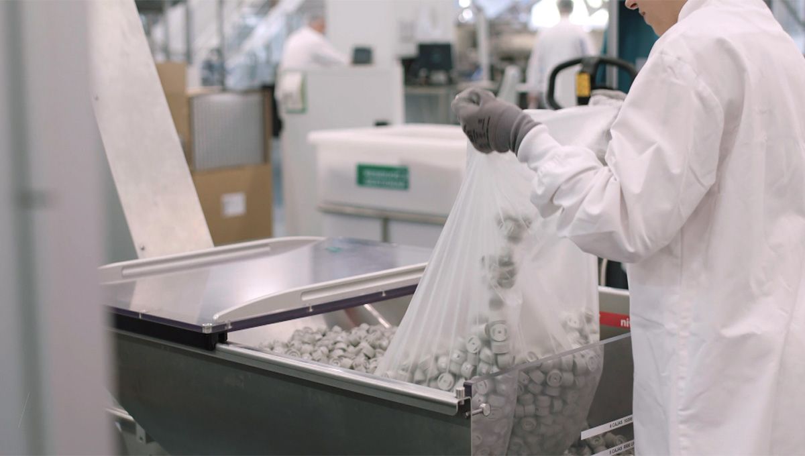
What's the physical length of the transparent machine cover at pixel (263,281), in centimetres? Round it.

close to 87 cm

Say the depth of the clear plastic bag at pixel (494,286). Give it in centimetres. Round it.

Estimated at 329 cm.

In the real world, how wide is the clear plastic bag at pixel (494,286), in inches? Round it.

Approximately 21 in.

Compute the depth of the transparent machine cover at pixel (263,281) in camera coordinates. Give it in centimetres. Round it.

Looks like 389 cm.

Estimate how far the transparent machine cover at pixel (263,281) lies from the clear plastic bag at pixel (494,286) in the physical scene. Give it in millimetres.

Close to 839 mm.

